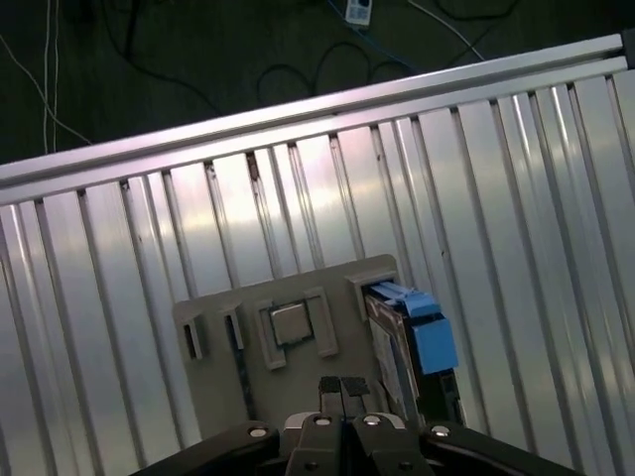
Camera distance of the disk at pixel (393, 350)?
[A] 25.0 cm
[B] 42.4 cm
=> A
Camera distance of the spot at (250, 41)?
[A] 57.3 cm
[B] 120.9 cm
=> B
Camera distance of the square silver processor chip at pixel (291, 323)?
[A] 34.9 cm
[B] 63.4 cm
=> A
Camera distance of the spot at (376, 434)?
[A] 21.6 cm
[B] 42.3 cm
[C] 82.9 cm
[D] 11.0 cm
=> D
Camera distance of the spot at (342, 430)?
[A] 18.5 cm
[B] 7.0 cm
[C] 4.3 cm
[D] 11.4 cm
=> D
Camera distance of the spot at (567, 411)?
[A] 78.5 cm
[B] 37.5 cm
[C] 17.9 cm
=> B
